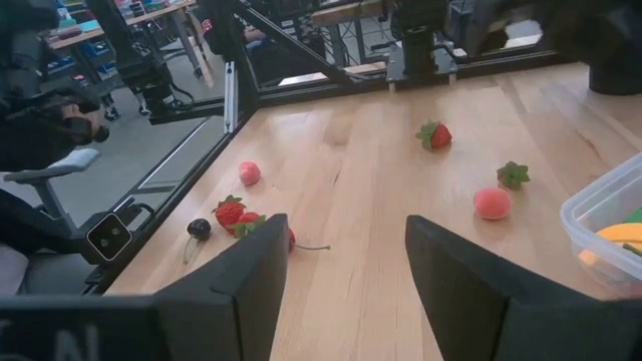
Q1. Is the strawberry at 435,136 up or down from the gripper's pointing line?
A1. down

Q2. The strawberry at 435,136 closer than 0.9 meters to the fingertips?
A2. yes

